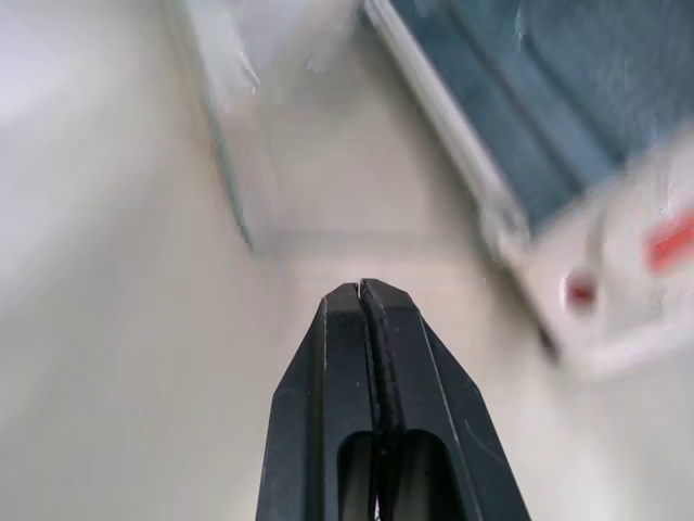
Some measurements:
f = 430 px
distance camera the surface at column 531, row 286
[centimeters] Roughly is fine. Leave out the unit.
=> 21
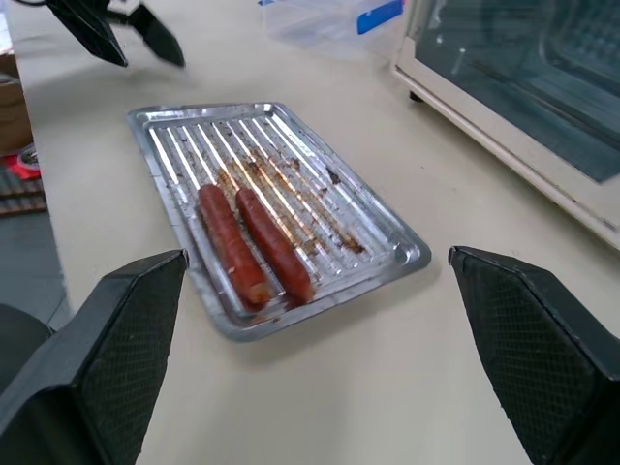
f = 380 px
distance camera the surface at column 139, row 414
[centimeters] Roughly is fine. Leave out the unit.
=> 7
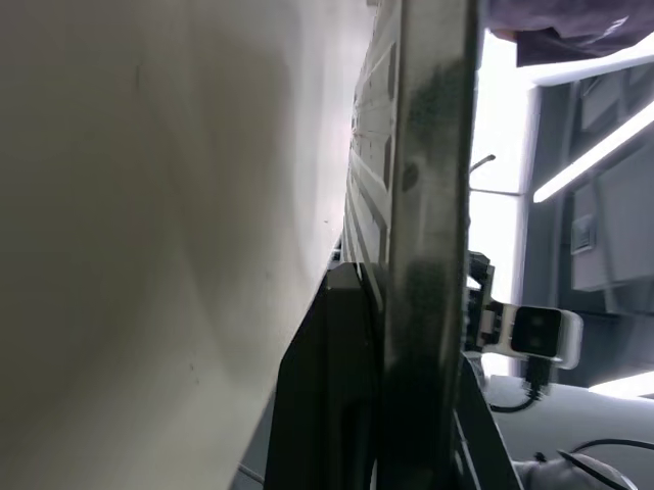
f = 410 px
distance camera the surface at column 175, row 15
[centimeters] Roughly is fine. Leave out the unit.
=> 10
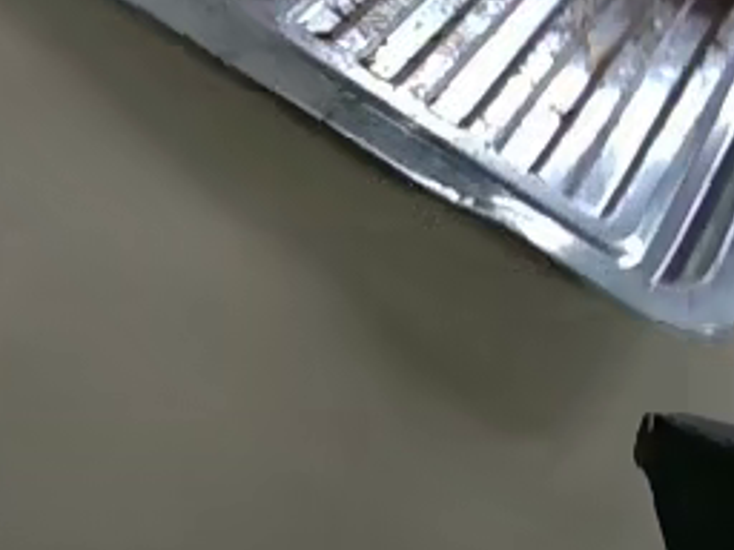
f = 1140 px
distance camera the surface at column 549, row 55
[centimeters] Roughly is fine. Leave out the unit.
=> 22
